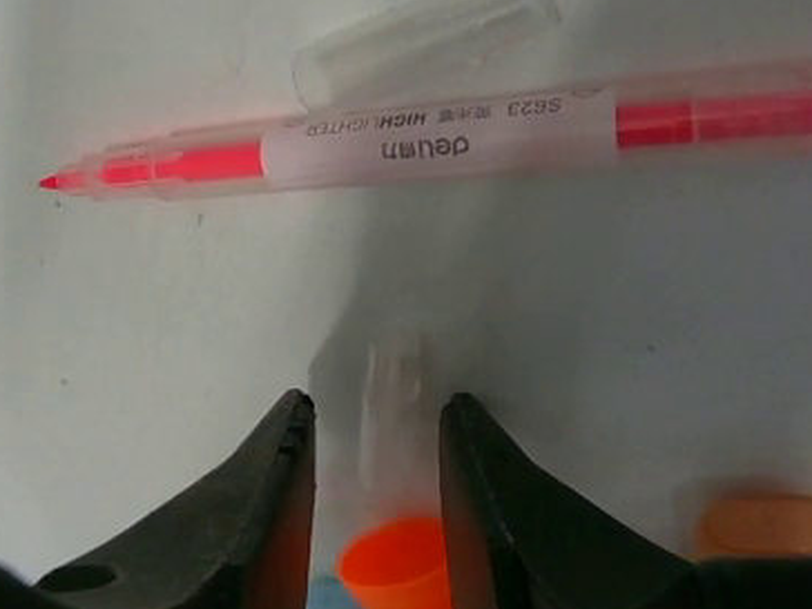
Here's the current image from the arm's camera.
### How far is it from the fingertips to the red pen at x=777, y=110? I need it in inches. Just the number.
3.1

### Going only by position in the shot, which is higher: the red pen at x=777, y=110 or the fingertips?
the red pen at x=777, y=110

